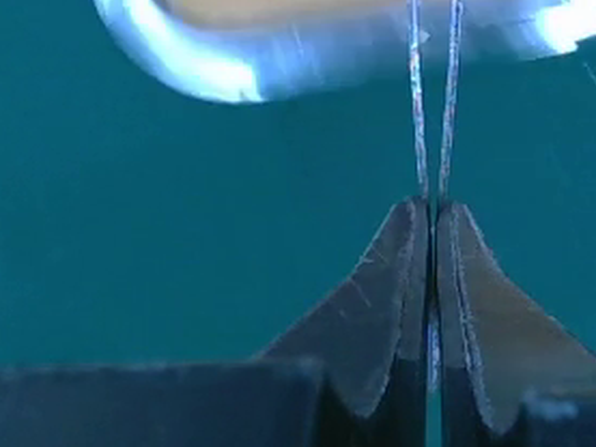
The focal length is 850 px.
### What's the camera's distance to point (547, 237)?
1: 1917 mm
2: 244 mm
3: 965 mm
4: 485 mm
2

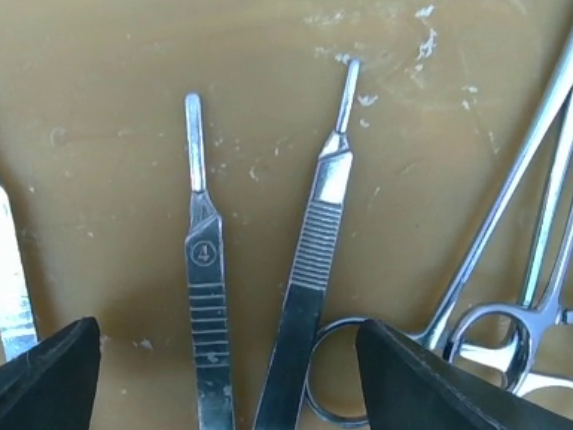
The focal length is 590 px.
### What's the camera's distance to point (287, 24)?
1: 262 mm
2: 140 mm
2

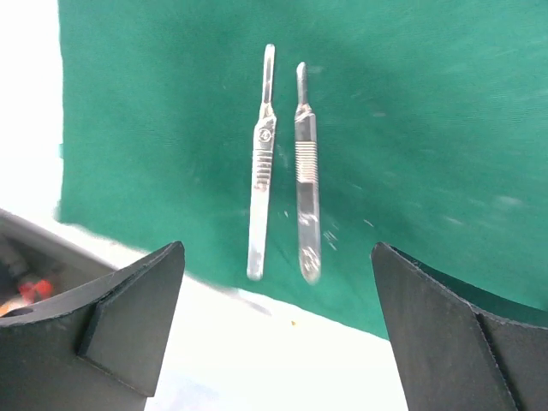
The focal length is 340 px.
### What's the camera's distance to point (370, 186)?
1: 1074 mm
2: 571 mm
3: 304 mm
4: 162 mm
4

